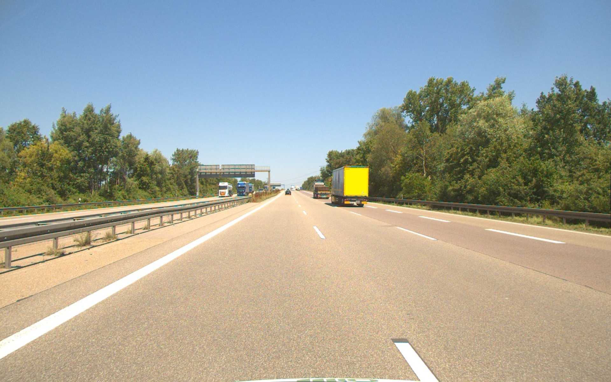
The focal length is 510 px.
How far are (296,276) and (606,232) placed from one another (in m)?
16.9

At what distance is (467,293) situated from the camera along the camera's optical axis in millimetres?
7982

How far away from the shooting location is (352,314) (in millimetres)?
6463

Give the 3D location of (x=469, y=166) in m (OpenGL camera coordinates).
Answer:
(13.83, 1.75, -44.75)

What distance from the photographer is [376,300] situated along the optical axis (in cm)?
732

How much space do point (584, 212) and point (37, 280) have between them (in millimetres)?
22720

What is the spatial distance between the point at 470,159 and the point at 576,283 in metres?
37.0

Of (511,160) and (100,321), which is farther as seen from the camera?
(511,160)

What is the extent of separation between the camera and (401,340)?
5380mm

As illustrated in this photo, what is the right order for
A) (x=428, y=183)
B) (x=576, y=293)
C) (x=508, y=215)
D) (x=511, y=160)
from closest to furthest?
(x=576, y=293)
(x=508, y=215)
(x=511, y=160)
(x=428, y=183)

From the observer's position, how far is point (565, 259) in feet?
39.6

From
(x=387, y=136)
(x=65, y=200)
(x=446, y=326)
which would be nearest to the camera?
(x=446, y=326)

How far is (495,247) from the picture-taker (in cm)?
1481

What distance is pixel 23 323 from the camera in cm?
588

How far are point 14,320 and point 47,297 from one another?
124cm

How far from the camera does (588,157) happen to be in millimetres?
29640

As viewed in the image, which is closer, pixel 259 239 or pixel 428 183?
pixel 259 239

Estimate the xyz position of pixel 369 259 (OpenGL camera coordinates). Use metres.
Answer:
(1.34, -1.57, -11.77)

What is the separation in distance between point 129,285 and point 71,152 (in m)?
71.2

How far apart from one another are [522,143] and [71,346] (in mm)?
44404

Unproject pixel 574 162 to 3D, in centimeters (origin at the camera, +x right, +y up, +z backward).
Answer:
(1844, 167, -3587)

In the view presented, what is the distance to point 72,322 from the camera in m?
5.96

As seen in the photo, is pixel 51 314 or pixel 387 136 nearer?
pixel 51 314
